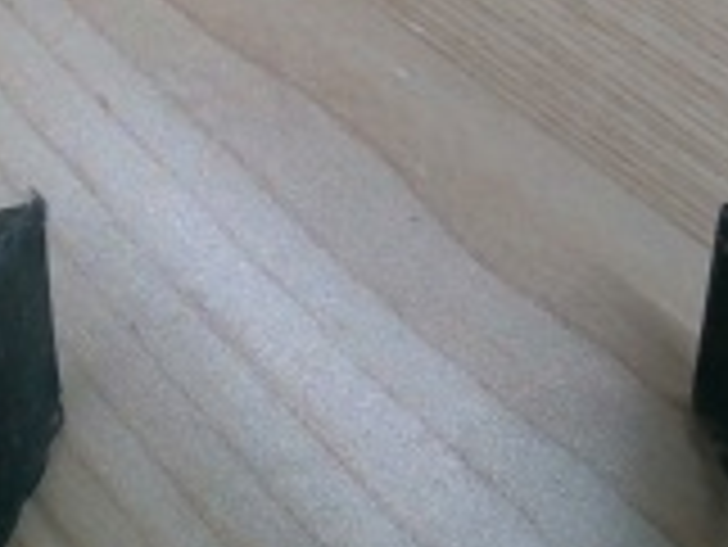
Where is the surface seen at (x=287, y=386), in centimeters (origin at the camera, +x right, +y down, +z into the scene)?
(-0.9, 1.2, 10.7)

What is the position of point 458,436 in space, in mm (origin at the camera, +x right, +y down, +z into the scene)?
(10, 17, 106)

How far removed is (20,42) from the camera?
126mm

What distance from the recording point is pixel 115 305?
0.11 metres

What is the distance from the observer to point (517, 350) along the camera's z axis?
11.1cm

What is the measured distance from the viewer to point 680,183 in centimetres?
12.2

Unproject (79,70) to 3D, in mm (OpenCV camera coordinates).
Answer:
(-37, -26, 124)

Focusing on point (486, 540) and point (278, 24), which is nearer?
point (486, 540)

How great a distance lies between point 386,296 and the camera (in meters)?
0.11

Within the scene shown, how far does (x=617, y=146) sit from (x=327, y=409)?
0.05 meters

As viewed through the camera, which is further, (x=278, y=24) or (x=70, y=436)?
(x=278, y=24)

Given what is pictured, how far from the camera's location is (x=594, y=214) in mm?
119

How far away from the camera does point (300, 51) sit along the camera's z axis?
12.7cm

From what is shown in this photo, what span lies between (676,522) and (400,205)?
0.148ft

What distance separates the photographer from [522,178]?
4.74 inches

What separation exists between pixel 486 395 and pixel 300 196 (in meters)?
0.03

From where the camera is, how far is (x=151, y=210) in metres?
0.12

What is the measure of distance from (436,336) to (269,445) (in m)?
0.02

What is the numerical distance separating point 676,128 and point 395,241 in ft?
0.13

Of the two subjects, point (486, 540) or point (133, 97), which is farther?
point (133, 97)

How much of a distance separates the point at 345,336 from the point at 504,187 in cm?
2.7
